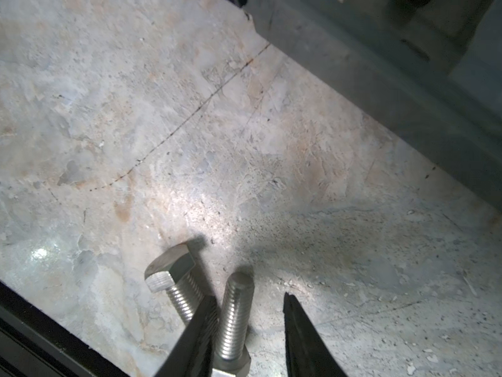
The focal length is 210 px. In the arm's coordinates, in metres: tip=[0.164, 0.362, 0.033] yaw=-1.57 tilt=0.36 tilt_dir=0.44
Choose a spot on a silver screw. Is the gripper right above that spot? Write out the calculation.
Silver screw: at (167, 275)
Going straight down, the gripper lands at: (250, 285)
Offset right in the image ≈ -0.038 m
Offset up in the image ≈ 0.009 m
Image right, in the arm's axes = (cos(yaw), sin(yaw)) = (cos(-1.57), sin(-1.57)) = (0.001, -1.000)
Image up, in the arm's axes = (-sin(yaw), cos(yaw)) = (1.000, 0.001)
Move = offset right × image right + offset up × image up = -0.038 × (0.001, -1.000) + 0.009 × (1.000, 0.001) = (0.009, 0.038) m
Goal = tip + move = (0.164, 0.362) + (0.009, 0.038) = (0.173, 0.400) m
Distance to move = √(0.009² + 0.038²) = 0.039 m
Lined up (within 0.02 m)? 0.039 ≥ 0.02, so no
